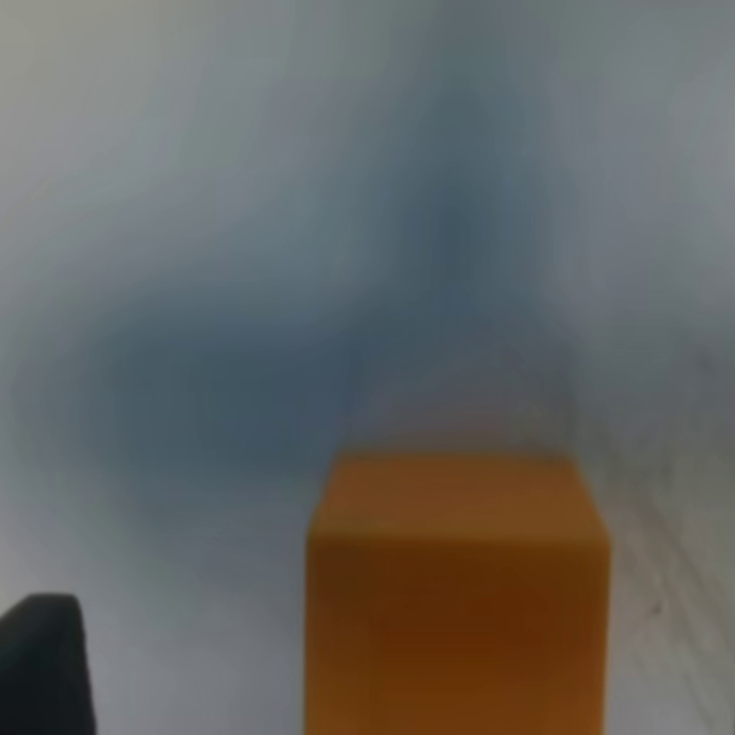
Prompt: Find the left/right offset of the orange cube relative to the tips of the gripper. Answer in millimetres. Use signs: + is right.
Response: 4

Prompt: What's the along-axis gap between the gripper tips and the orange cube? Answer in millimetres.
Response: 16

